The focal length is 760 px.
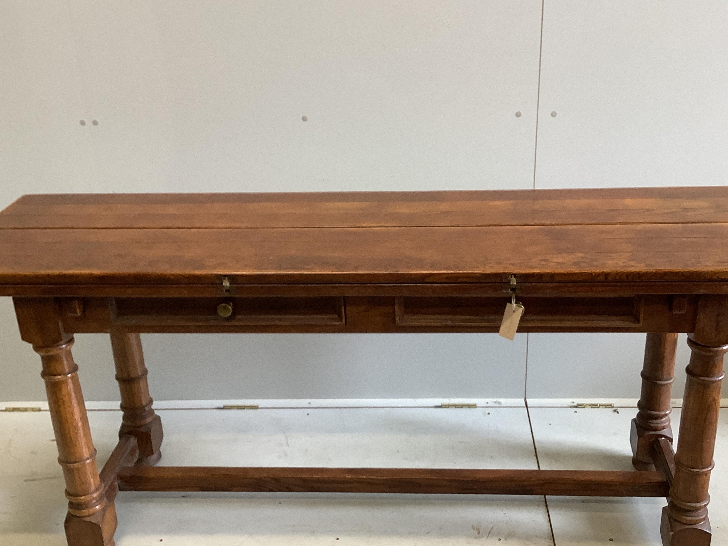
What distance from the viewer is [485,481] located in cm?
215

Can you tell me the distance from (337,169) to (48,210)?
90cm

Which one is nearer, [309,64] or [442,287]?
[442,287]

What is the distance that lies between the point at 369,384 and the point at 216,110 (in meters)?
1.12

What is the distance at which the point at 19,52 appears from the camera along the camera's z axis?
97.7 inches

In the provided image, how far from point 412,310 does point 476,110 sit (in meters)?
0.94

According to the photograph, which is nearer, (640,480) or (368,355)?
(640,480)

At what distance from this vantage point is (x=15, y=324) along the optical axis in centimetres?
288

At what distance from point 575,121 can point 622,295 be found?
930 mm

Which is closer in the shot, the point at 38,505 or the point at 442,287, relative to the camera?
the point at 442,287

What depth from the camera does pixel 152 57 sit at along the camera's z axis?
8.06ft

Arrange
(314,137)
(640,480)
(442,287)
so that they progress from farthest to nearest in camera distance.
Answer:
(314,137)
(640,480)
(442,287)

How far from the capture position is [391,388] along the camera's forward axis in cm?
284

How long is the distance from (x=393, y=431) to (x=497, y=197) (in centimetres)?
97

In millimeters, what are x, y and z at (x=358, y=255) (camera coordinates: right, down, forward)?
(-11, -39, 1756)

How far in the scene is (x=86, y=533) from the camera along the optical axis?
2087mm

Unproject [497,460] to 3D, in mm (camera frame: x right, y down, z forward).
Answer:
(443, 620, 2505)

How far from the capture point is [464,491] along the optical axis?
2182mm

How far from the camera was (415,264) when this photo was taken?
170 cm

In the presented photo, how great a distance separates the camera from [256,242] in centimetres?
187

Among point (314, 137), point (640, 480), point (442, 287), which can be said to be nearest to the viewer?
point (442, 287)

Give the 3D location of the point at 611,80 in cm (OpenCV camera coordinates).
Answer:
(78, -61, 240)

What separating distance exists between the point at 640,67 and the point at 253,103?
1.23 metres
